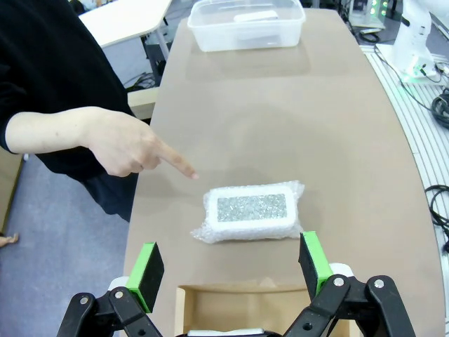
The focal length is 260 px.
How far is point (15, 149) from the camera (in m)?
0.357
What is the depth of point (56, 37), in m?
0.393
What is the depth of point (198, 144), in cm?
54.1
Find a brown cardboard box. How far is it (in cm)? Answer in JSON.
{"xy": [10, 161], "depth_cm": 172.1}
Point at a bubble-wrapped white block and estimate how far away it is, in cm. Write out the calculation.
Pixel: (259, 212)
Endpoints: (246, 186), (250, 240)
Size in the image = √((250 - 246)² + (240 - 186)²) = 54 px
Real size ≈ 8.8 cm
Depth = focal length × real size / size in the image = 260 × 8.8 / 54 = 42.4 cm
